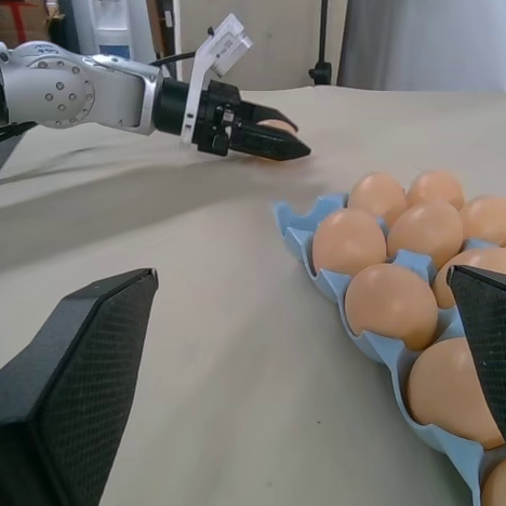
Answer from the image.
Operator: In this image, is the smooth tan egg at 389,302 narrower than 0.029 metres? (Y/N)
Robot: N
